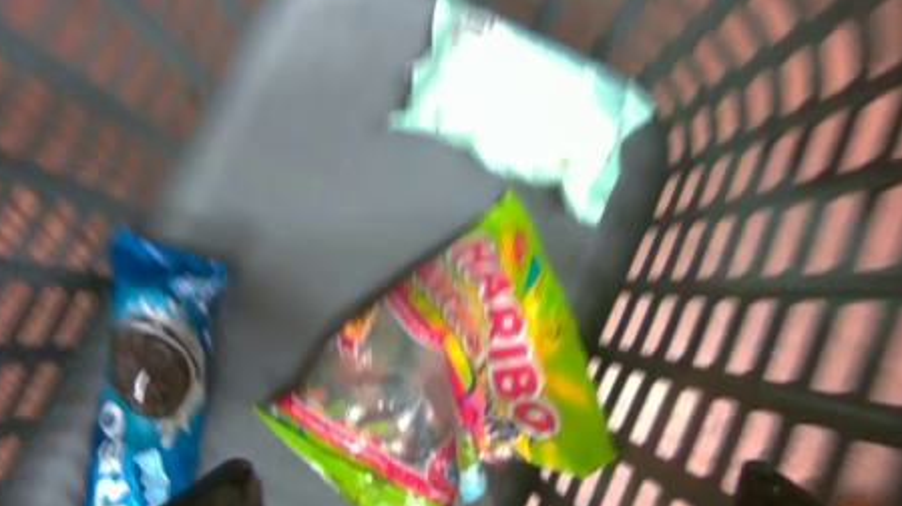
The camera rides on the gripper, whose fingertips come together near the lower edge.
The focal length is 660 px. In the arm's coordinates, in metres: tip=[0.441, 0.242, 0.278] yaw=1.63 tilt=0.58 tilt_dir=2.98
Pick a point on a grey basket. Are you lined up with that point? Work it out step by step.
Grey basket: at (866, 219)
Where the gripper would land: (418, 386)
Error right in the image ≈ 0.121 m
Error up in the image ≈ 0.057 m
Image right, in the arm's axes = (cos(yaw), sin(yaw)) = (cos(1.63), sin(1.63)) = (-0.059, 0.998)
Image up, in the arm's axes = (-sin(yaw), cos(yaw)) = (-0.998, -0.059)
Move = error right * image right + error up * image up = 0.121 * (-0.059, 0.998) + 0.057 * (-0.998, -0.059) = (-0.064, 0.117) m
Goal = tip + move = (0.441, 0.242) + (-0.064, 0.117) = (0.377, 0.359) m
Length of the move = sqrt((-0.064)^2 + 0.117^2) = 0.133 m
Lined up (within 0.02 m)? 0.133 >= 0.02, so no
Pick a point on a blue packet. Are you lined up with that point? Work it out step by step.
Blue packet: at (169, 282)
Where the gripper would land: (418, 386)
Error right in the image ≈ -0.115 m
Error up in the image ≈ 0.047 m
Image right, in the arm's axes = (cos(yaw), sin(yaw)) = (cos(1.63), sin(1.63)) = (-0.059, 0.998)
Image up, in the arm's axes = (-sin(yaw), cos(yaw)) = (-0.998, -0.059)
Move = error right * image right + error up * image up = -0.115 * (-0.059, 0.998) + 0.047 * (-0.998, -0.059) = (-0.040, -0.118) m
Goal = tip + move = (0.441, 0.242) + (-0.040, -0.118) = (0.401, 0.124) m
Length of the move = sqrt((-0.040)^2 + (-0.118)^2) = 0.125 m
Lined up (within 0.02 m)? 0.125 >= 0.02, so no
